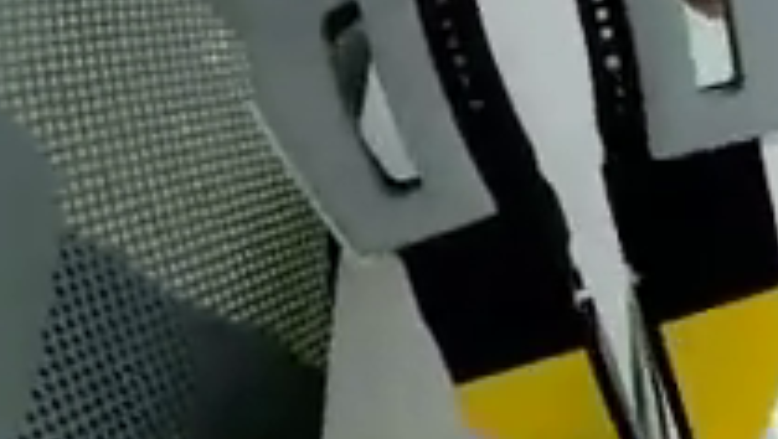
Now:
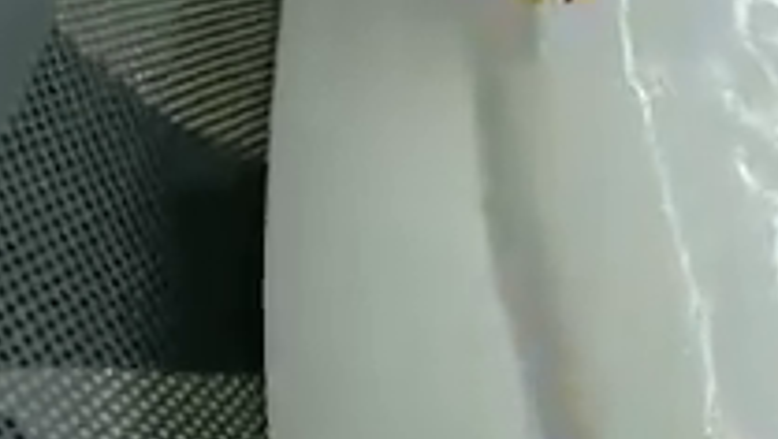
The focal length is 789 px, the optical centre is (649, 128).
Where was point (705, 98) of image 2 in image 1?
out of view
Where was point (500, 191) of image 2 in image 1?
out of view
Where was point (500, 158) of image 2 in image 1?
out of view
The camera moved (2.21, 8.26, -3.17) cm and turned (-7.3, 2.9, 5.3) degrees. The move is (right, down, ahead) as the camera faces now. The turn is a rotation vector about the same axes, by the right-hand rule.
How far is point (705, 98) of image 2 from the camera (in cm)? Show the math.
Same point in image 1: out of view, so can't triangulate
Depth ≈ 20.2 cm
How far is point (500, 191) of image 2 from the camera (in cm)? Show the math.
Same point in image 1: out of view, so can't triangulate
Depth ≈ 18.4 cm
